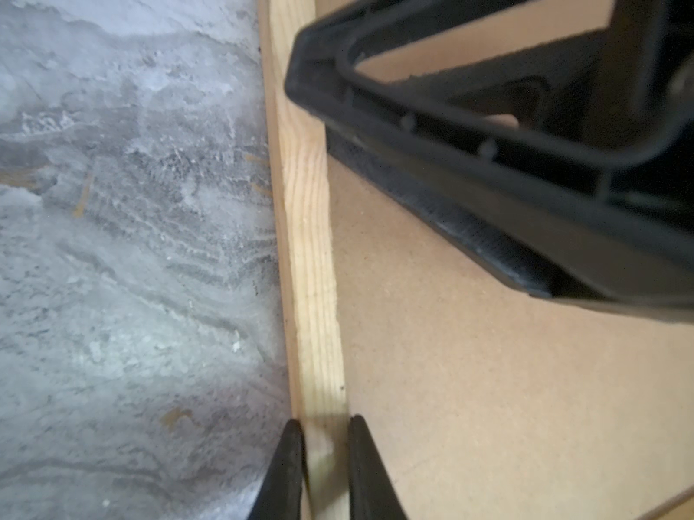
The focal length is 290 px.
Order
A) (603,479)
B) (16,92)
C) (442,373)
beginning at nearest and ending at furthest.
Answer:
(16,92) < (442,373) < (603,479)

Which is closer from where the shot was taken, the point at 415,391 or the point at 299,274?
the point at 299,274

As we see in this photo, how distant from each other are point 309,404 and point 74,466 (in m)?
0.072

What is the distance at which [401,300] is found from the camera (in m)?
0.111

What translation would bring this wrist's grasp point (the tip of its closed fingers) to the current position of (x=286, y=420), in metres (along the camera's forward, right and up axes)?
(0.010, -0.014, -0.001)

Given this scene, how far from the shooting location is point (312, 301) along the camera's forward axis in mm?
86

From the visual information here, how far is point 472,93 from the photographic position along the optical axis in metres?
0.088

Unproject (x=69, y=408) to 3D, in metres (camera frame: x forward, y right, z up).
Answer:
(0.079, -0.082, -0.041)

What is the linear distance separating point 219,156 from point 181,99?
2.0 cm

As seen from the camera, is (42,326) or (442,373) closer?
(42,326)

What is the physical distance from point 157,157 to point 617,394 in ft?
0.721

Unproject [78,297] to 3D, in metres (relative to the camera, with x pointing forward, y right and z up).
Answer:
(0.080, -0.080, -0.010)

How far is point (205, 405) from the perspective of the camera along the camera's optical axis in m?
0.092

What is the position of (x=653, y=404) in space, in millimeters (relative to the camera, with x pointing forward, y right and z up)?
(161, 157, -70)

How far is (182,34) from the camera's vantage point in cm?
9.1

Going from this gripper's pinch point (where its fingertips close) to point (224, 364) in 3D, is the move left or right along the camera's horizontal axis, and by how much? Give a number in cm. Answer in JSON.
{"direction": "left", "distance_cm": 3.3}

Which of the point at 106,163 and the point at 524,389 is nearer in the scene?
the point at 106,163

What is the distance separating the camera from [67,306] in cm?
7.9

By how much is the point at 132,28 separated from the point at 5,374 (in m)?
0.102

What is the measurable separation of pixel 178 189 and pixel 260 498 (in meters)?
0.084

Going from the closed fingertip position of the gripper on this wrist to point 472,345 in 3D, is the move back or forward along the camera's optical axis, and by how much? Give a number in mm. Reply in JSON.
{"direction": "forward", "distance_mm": 28}

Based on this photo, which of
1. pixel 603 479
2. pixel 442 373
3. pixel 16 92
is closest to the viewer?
pixel 16 92

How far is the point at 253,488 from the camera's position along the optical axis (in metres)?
0.098

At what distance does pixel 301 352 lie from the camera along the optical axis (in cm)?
8.5

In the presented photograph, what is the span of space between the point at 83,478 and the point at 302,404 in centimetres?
6.9

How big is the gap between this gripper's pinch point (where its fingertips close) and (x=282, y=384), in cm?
2.1

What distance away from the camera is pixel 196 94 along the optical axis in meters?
0.093
